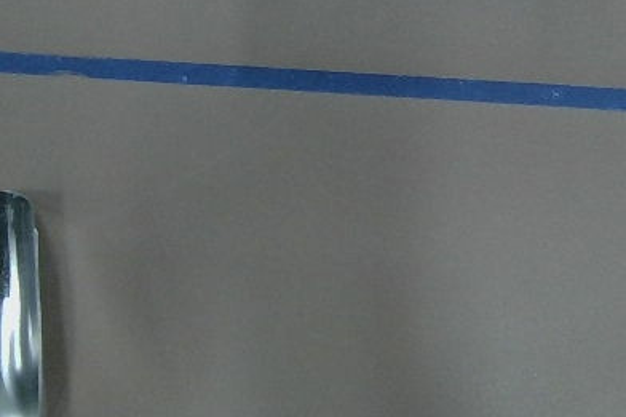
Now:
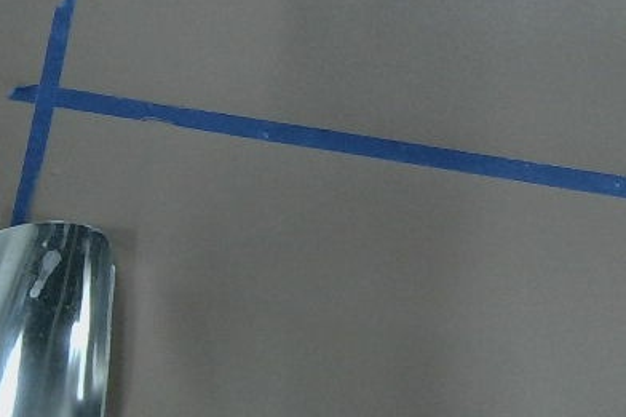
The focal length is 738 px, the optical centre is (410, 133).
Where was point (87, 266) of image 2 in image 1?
[11, 232]
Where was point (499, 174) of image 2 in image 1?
[433, 96]
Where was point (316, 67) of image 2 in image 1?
[231, 1]
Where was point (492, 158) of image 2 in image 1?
[425, 80]
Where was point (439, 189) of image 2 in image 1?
[373, 117]
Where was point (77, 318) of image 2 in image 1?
[7, 287]
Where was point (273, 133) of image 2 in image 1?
[193, 75]
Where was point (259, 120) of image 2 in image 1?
[176, 63]
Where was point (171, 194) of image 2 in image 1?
[93, 149]
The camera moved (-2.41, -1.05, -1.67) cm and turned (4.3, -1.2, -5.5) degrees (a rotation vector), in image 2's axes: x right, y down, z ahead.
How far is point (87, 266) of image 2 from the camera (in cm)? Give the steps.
Same point in image 1: (11, 232)
Lens distortion: small
Without the rotation = (11, 232) rotated by (-4.3, 1.2, 5.5) degrees = (16, 249)
Parallax in x = 16 - 87 = -71 px
Pixels from centre = 16 - 410 = -394 px
Depth = (focal length × move right - pixels from centre × move ahead) / parallax = (738 × (-2.41) - (-394) × (-1.67)) / (-71) = (-1778.58 - 657.98) / (-71) = -2436.56 / (-71) = 34.3 cm
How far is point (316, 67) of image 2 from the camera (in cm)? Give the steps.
Same point in image 1: (231, 1)
Lens distortion: small
Without the rotation = (231, 1) rotated by (-4.3, 1.2, 5.5) degrees = (260, 42)
Parallax in x = 260 - 316 = -56 px
Pixels from centre = 260 - 410 = -150 px
Depth = (focal length × move right - pixels from centre × move ahead) / parallax = (738 × (-2.41) - (-150) × (-1.67)) / (-56) = (-1778.58 - 250.5) / (-56) = -2029.08 / (-56) = 36.2 cm
